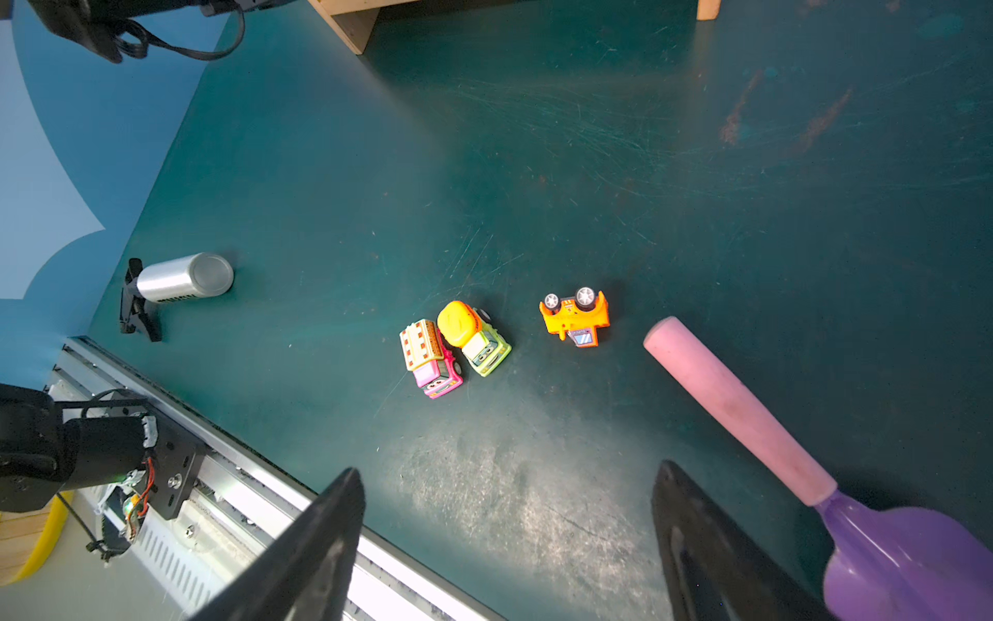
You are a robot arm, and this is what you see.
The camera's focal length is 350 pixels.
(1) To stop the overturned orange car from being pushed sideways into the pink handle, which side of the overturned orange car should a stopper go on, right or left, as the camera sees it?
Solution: right
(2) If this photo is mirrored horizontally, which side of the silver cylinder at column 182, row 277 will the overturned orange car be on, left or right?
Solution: left
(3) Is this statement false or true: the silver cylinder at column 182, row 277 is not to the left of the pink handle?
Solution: false
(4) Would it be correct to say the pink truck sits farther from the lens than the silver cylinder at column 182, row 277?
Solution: no
